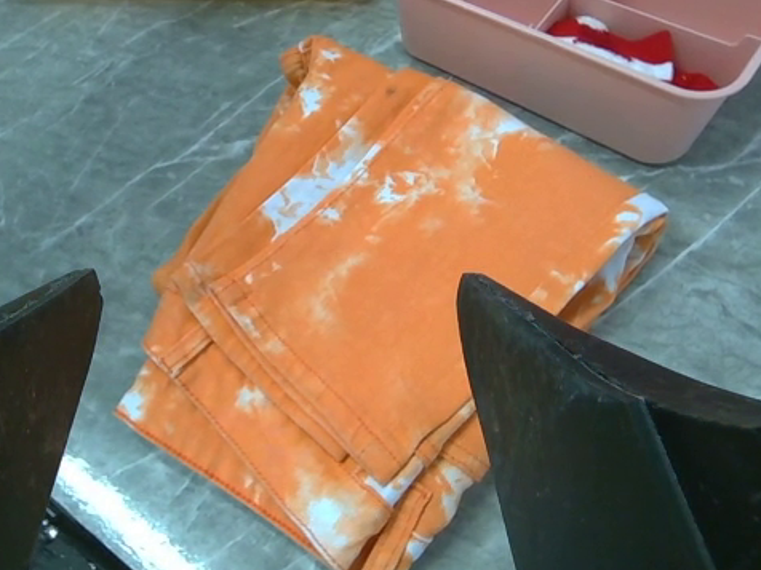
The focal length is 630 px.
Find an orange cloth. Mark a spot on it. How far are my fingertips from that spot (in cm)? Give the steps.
Where the fingertips would meet: at (274, 289), depth ~ 14.9 cm
Orange cloth: at (304, 380), depth ~ 34.8 cm
Forward = object depth - fingertip depth = 34.8 - 14.9 = 19.9 cm
Right of the fingertips ~ 0.9 cm
Down from the fingertips ~ 7.5 cm
Total distance = sqrt(forward**2 + right**2 + down**2) = sqrt(19.9**2 + 0.9**2 + 7.5**2) = 21.3 cm
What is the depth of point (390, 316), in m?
0.359
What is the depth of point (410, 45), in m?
0.478
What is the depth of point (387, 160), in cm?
40.5
